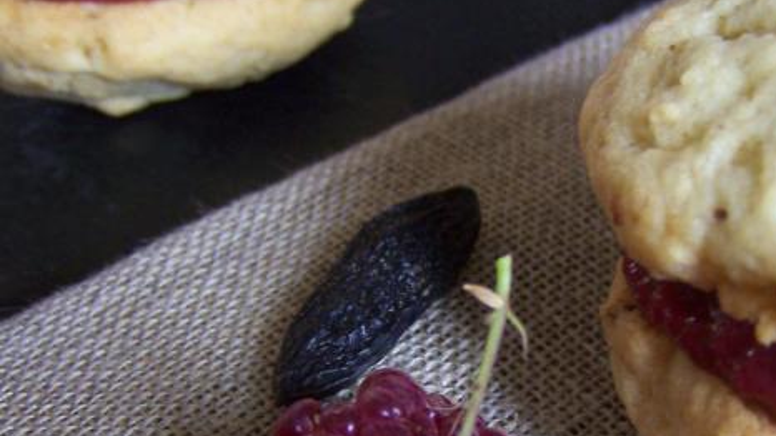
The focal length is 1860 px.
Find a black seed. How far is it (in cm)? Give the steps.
Position in the image: (377, 292)
Endpoints: (278, 401), (472, 190)
Apparent span = sqrt((472 - 278)**2 + (401 - 190)**2) = 287 px
True span ~ 2.1 cm
Distance from the camera = focal length * true span / apparent span = 1860 * 2.1 / 287 = 13.6 cm
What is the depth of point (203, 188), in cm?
16.4
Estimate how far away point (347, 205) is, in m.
0.152
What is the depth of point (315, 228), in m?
0.150
